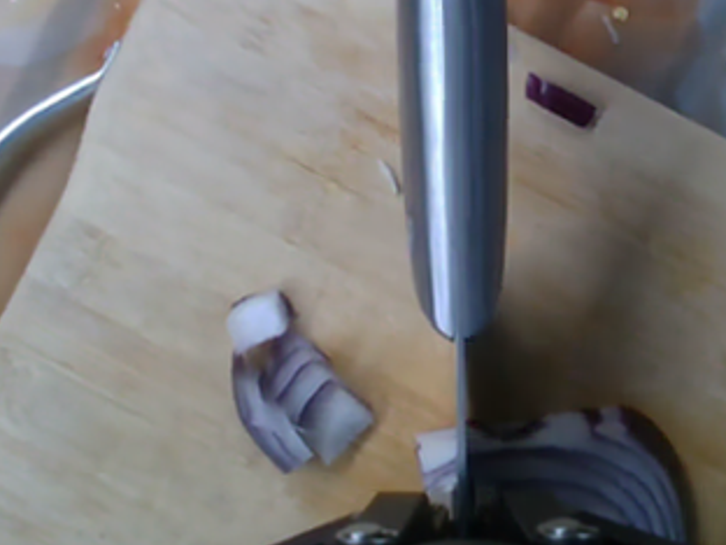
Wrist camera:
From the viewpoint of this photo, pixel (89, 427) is 291 millimeters away.
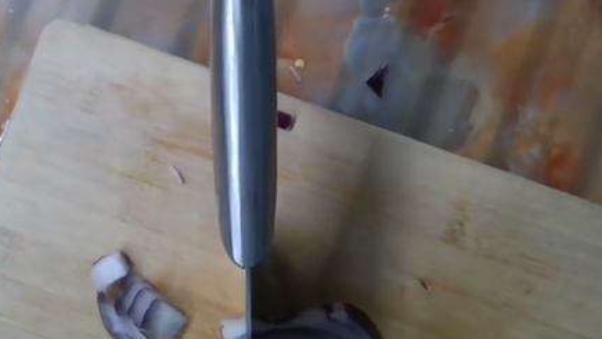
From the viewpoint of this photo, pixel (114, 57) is 274 millimeters away.
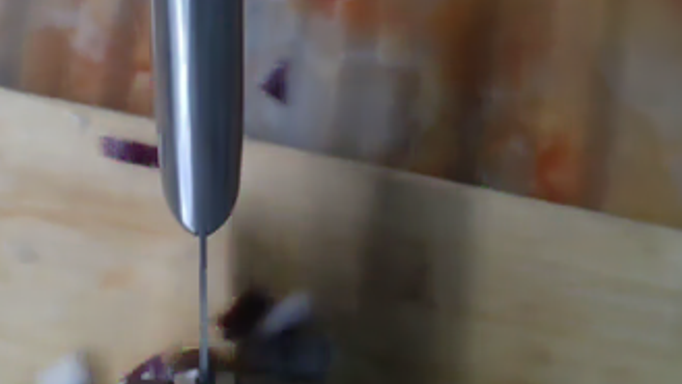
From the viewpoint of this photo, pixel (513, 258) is 298 millimeters away.
